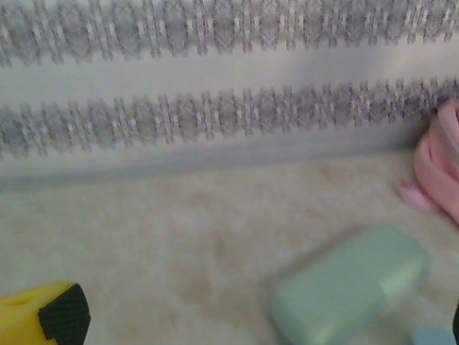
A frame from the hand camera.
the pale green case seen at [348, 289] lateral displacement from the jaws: 3.0 inches to the right.
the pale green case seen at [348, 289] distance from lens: 13.8 inches.
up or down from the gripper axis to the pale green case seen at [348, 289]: Down.
